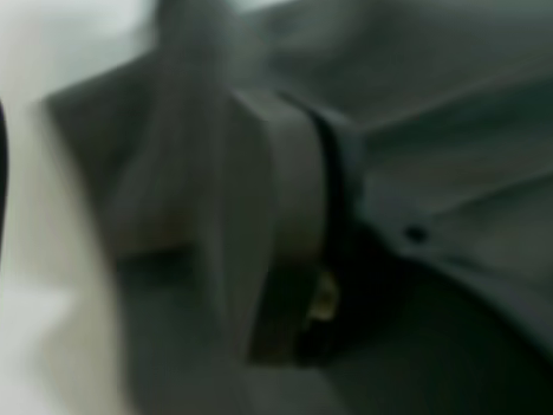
the spot at pixel (24, 287) z-depth: 20.1 cm
the spot at pixel (36, 214) z-depth: 19.6 cm
the spot at pixel (293, 336) z-depth: 9.7 cm
the spot at pixel (385, 131) z-depth: 16.1 cm
